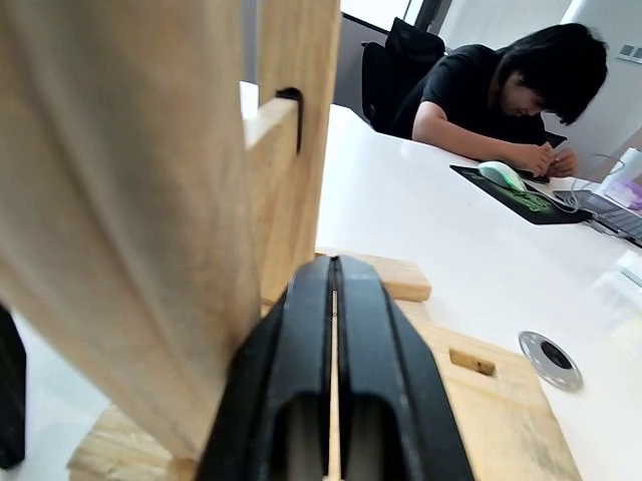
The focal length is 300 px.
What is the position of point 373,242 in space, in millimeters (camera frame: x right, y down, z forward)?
(55, -15, 343)

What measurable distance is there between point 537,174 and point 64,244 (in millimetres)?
1066

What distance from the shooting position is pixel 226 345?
0.240ft

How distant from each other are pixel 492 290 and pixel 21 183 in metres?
0.379

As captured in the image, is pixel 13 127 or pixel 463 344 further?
pixel 463 344

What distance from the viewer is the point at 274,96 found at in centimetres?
14.3

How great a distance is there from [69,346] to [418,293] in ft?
0.811

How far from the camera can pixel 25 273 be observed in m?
0.054

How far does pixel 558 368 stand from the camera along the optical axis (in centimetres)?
26.3

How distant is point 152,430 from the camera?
0.312 feet

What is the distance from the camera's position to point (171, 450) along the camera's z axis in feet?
0.355

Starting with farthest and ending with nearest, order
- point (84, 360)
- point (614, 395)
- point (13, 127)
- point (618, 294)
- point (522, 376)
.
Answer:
point (618, 294) > point (614, 395) > point (522, 376) > point (84, 360) > point (13, 127)

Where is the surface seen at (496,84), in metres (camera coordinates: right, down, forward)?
(0.505, -0.504, 0.899)

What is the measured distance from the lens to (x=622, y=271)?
525 mm

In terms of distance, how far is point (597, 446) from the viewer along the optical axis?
0.702 feet

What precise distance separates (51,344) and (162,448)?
7.1 centimetres

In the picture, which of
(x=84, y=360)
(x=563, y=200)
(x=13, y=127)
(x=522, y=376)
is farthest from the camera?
(x=563, y=200)

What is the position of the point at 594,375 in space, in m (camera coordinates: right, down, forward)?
(0.248, 0.110, 0.278)

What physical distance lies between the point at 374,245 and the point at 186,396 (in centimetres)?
27.6

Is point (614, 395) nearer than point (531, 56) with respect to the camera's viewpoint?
Yes

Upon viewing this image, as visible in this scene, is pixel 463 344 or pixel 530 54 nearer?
pixel 463 344

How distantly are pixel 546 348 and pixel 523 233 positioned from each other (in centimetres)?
30.2

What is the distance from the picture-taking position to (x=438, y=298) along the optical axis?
29.7 centimetres
